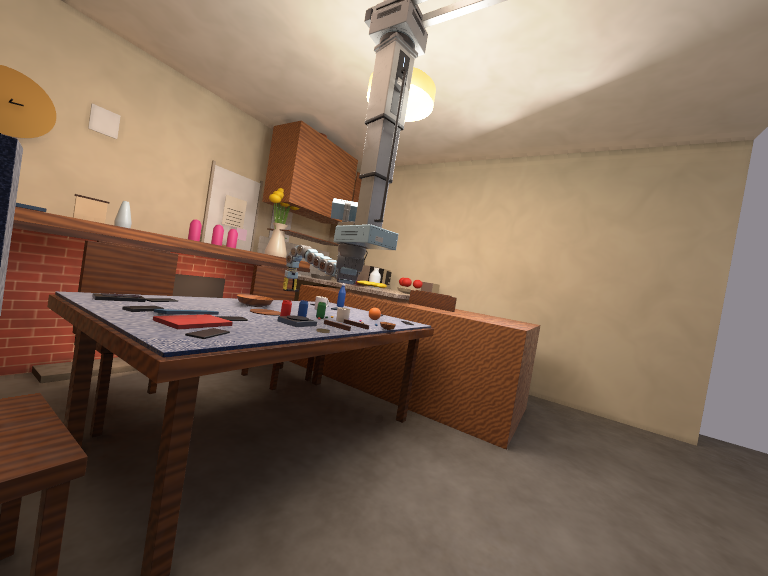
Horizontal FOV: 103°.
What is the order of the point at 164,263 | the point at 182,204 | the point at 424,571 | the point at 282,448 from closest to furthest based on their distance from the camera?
the point at 424,571 < the point at 282,448 < the point at 164,263 < the point at 182,204

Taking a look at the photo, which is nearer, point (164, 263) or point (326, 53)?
point (164, 263)

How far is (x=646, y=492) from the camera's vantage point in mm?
1915

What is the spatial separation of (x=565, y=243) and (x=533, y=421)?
200.0 centimetres

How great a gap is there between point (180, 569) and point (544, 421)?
2.842 meters

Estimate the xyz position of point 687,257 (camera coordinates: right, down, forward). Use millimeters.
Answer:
(2935, -295, 2955)

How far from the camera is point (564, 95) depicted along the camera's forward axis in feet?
8.532

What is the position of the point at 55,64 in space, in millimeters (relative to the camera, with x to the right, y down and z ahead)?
(-2660, -1810, 2474)

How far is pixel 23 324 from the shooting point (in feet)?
6.917

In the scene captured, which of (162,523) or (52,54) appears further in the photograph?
(52,54)

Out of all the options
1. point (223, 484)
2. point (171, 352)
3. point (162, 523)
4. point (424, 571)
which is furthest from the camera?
point (223, 484)

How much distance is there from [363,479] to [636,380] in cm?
305.2

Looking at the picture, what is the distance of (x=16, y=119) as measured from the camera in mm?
2278

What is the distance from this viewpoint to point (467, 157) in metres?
4.071

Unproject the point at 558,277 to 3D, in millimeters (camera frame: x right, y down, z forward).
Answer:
(2006, -121, 3513)

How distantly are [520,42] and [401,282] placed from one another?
240.5cm

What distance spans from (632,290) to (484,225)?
1.727 metres

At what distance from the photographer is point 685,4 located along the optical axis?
1.718 m

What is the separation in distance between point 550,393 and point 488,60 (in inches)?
131.59

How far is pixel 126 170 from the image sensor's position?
294.5 centimetres

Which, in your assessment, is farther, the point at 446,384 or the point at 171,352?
the point at 446,384

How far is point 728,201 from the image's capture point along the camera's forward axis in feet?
9.299

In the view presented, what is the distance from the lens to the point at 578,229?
3.442 metres
